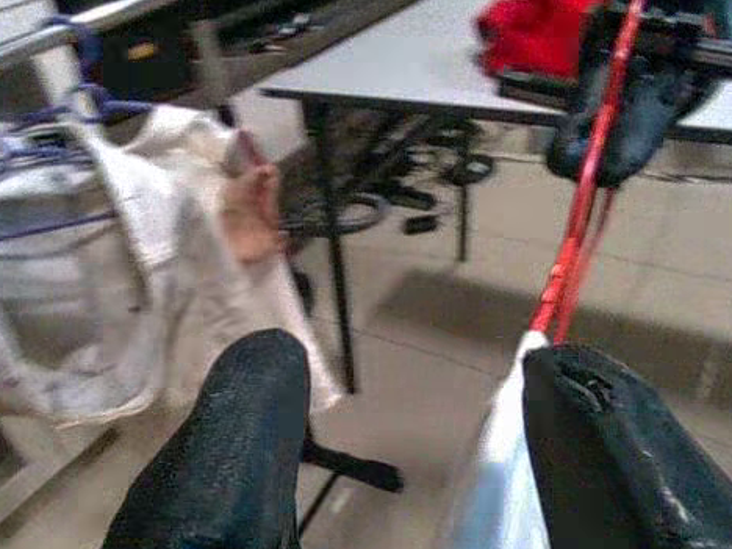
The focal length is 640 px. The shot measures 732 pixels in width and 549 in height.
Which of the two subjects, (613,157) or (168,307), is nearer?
(613,157)

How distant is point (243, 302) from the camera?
2.520 feet

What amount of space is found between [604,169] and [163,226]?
524 millimetres

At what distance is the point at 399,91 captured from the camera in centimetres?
94.7

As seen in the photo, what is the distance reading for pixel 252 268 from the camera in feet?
2.712

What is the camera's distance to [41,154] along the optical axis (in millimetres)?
619

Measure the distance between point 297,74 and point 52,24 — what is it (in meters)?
0.471

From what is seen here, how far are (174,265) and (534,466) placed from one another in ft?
2.204

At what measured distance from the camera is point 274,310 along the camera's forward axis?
88.2 cm

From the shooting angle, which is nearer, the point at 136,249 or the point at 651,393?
the point at 651,393

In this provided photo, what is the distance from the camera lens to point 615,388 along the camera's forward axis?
76 mm

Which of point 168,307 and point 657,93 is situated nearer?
point 657,93

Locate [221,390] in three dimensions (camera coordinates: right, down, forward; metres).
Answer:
(-0.018, 0.014, 0.076)

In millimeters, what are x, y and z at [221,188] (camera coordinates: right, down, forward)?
(-172, -100, 756)

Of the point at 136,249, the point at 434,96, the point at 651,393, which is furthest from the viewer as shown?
the point at 434,96

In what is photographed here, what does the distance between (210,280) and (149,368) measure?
0.133m

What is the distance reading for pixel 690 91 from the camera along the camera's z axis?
0.820ft

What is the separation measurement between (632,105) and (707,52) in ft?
0.160

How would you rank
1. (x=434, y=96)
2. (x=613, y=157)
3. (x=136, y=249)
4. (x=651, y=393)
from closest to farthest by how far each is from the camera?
(x=651, y=393), (x=613, y=157), (x=136, y=249), (x=434, y=96)

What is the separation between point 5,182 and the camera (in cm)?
61.9

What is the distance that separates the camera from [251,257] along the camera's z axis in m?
0.801

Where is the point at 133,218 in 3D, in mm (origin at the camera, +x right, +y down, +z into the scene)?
(-227, -54, 619)

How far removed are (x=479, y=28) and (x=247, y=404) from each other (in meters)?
0.995
